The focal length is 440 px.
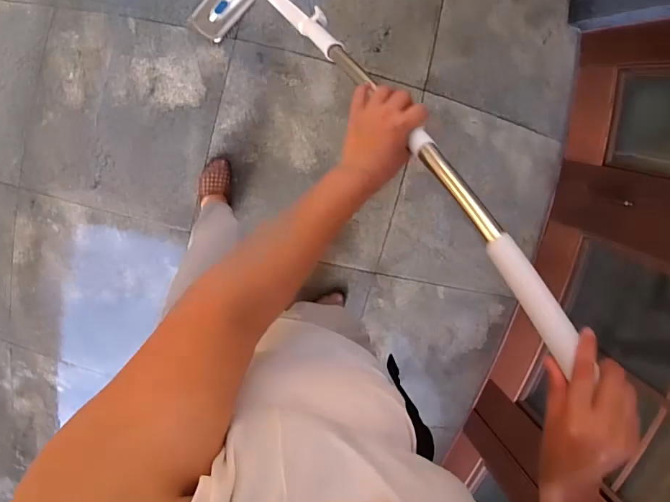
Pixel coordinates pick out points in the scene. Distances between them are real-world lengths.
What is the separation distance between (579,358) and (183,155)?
116.6cm

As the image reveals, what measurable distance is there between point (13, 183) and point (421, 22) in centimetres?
141.3

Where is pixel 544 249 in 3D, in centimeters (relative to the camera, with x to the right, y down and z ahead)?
(78.2, 1.9, 151.9)

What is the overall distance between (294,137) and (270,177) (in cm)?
13.8

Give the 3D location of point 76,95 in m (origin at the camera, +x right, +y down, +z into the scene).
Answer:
(-0.761, -0.450, 1.089)

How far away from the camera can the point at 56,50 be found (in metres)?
1.04

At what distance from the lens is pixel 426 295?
1.51 m

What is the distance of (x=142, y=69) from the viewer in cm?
112.2

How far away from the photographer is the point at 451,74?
4.298ft

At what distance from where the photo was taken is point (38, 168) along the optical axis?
3.722 ft

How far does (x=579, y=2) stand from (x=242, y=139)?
131.7cm

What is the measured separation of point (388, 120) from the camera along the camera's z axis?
0.48 m

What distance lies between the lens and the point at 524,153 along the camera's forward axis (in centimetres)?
143.3

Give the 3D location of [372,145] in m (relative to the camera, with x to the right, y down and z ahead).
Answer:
(0.043, -0.114, 0.477)

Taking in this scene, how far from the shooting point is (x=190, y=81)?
116.3 cm

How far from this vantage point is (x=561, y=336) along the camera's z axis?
336mm
